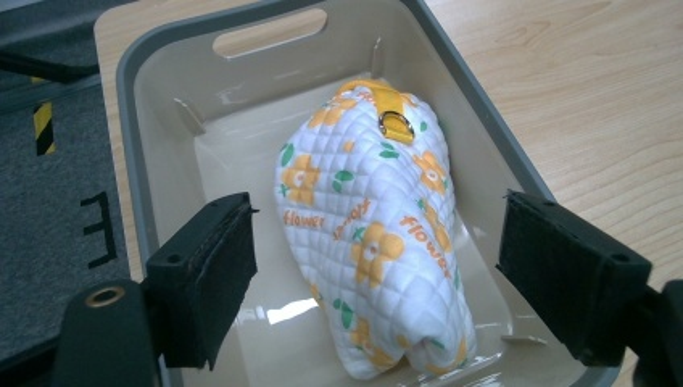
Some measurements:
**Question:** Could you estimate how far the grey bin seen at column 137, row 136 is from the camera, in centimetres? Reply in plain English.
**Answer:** Along the camera's viewing axis, the grey bin seen at column 137, row 136 is 19.3cm out.

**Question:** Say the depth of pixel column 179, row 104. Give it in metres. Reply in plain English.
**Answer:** Seen from the camera, pixel column 179, row 104 lies at a depth of 0.253m.

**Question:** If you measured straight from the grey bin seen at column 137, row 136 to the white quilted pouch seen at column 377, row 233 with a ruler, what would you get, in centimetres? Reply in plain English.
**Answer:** Measured in 3D, the distance from the grey bin seen at column 137, row 136 to the white quilted pouch seen at column 377, row 233 is 14.3cm.

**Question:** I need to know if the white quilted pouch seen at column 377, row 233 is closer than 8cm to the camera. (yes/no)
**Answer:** No

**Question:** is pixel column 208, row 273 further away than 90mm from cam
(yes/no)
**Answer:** No

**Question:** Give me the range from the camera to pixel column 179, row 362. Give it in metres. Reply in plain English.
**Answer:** Seen from the camera, pixel column 179, row 362 lies at a depth of 0.069m.

